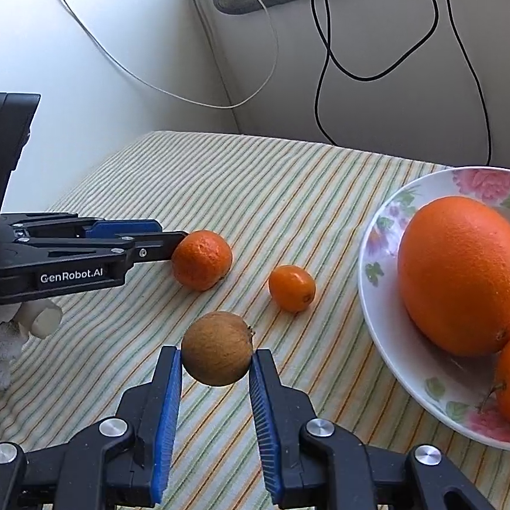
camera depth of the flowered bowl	12 cm
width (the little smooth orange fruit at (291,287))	3 cm
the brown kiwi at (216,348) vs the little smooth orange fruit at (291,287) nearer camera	the brown kiwi
